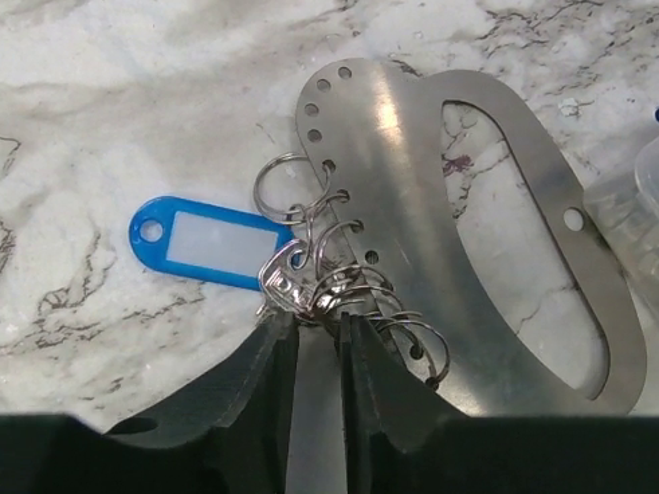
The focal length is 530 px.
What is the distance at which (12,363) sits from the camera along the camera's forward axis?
14.5 cm

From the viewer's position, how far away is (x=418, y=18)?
7.02 inches

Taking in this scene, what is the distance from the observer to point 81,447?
0.040 meters

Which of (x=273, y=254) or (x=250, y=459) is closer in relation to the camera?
(x=250, y=459)

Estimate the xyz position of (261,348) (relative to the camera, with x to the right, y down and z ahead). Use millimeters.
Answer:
(-15, 22, 116)

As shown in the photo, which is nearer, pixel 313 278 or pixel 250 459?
pixel 250 459

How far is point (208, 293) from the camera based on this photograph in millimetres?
155

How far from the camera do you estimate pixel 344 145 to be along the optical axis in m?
0.166

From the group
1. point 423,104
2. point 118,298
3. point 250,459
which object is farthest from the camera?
point 423,104

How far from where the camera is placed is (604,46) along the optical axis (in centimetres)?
18.6

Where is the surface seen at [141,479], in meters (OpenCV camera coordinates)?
(-0.017, 0.021, 0.046)

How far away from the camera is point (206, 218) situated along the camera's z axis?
15.8 centimetres

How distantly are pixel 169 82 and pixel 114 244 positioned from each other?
5.3cm

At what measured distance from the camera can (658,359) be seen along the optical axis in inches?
6.69

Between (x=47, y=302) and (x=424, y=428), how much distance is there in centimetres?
12.1

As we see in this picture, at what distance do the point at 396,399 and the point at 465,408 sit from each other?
0.264ft

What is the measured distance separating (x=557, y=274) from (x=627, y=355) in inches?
1.37

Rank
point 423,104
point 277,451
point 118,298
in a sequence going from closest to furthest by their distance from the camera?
point 277,451
point 118,298
point 423,104

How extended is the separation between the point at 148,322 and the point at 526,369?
0.379 feet

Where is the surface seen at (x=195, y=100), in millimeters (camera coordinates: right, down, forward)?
(-41, -45, 164)

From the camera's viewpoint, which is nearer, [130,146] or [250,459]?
[250,459]

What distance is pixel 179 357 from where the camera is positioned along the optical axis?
0.151 m

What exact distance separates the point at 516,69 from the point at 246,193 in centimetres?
10.2
